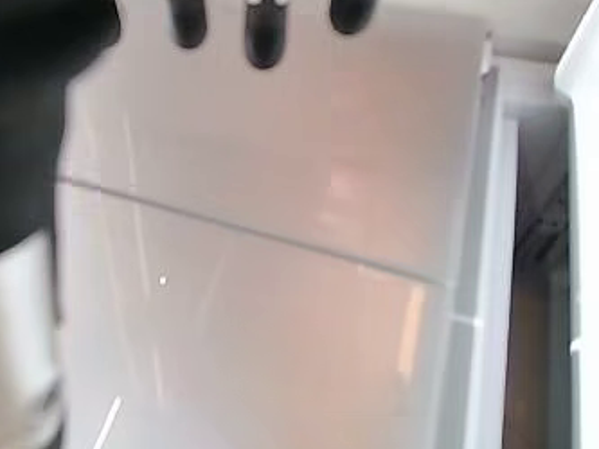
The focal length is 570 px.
Does the spot at [56, 313] or the spot at [353, 11] sit farther from the camera?
spot at [353, 11]
Of the two, the spot at [592, 356] and the spot at [62, 124], which one is farther back?
spot at [592, 356]
Quick sanity check: the spot at [594, 255] more than 300 millimeters out from the camera?
yes
Estimate the camera's range to the spot at [69, 324]. I need it in millimetres. Digits only.
525
Camera distance of the spot at [76, 236] in millimetres? Digits only.
587
